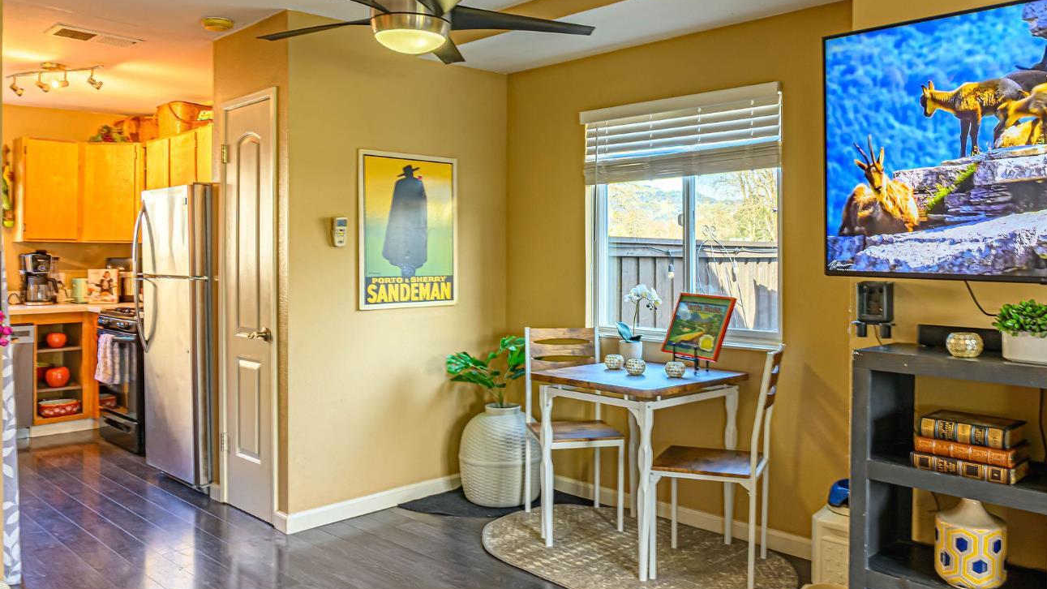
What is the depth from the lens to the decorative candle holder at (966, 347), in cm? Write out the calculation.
Edge pixels: (945, 345), (983, 345)
Actual size across the view ≈ 10.6 cm
Size in pixels = 983 − 945 = 38 px
Focal length ≈ 810 px
Distance = focal length × actual size ÷ size in pixels = 810 × 10.6 ÷ 38 = 225.9 cm
